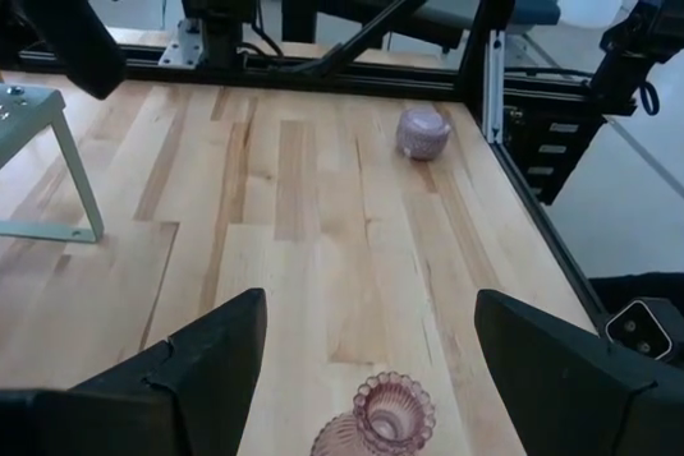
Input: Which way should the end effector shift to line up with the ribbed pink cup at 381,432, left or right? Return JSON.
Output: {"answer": "right"}
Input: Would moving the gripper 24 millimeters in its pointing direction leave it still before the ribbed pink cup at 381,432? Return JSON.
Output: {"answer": true}
